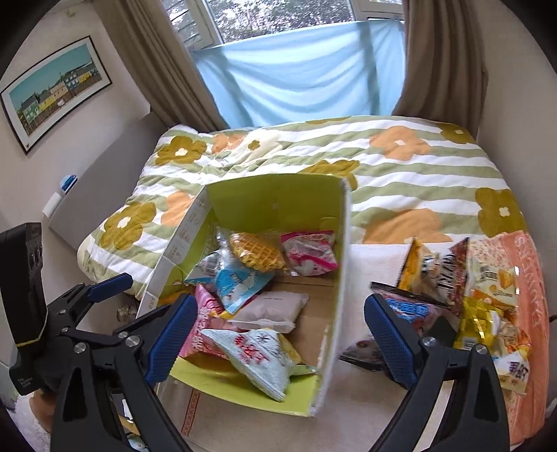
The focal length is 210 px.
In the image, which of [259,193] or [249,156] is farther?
[249,156]

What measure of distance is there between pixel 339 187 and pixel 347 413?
1.065 ft

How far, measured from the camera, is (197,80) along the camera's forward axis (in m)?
1.027

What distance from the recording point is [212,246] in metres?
0.392

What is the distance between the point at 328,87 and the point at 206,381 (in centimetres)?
147.9

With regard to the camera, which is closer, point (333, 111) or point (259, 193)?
point (259, 193)

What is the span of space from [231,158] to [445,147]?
1043 mm

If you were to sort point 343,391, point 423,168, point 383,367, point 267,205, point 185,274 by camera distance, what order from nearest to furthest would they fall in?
point 383,367 → point 343,391 → point 185,274 → point 267,205 → point 423,168

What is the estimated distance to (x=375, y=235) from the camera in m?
0.564

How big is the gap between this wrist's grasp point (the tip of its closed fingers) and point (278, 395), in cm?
12.0

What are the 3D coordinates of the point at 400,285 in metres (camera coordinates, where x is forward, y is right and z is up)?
(0.278, 0.184, -0.073)

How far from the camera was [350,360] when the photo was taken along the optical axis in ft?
0.725

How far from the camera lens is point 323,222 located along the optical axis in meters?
0.358

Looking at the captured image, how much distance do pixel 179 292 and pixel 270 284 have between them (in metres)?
0.154

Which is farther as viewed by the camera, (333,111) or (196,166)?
(333,111)

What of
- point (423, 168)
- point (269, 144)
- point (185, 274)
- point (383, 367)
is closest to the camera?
point (383, 367)

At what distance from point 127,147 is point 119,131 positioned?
15.5cm

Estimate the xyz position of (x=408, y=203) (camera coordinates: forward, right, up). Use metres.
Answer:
(0.576, 0.405, 0.106)

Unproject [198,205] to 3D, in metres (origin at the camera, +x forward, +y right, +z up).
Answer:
(0.357, -0.141, 0.057)

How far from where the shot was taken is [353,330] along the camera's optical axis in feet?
0.897

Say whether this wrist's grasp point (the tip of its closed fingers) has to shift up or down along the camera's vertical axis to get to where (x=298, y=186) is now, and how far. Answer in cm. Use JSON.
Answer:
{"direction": "up", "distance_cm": 11.8}

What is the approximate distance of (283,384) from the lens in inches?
7.10

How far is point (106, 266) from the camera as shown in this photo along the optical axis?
2.294ft

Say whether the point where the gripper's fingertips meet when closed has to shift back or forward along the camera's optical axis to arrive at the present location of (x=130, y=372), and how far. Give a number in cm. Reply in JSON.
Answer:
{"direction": "back", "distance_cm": 7.9}

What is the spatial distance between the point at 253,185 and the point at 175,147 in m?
1.002

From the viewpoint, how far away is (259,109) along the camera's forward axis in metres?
1.302

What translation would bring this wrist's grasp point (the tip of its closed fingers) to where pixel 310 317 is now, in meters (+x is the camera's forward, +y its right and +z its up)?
(0.168, 0.045, -0.081)
